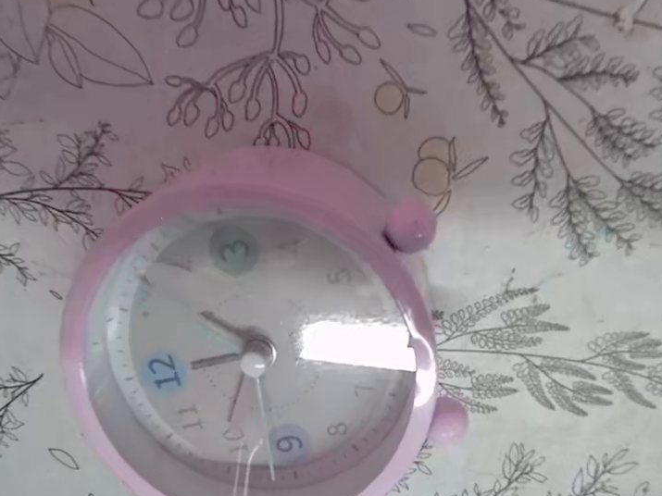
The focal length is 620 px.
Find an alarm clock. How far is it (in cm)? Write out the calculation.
Pixel: (251, 364)
Endpoints: (65, 375), (431, 317)
Span in pixels = sqrt((431 - 65)**2 + (375 - 317)**2) = 371 px
True span ~ 8.2 cm
Depth = focal length * true span / span in pixels = 620 * 8.2 / 371 = 13.7 cm
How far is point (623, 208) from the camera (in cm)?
15.6
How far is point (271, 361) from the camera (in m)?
0.147
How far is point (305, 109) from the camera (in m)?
0.150
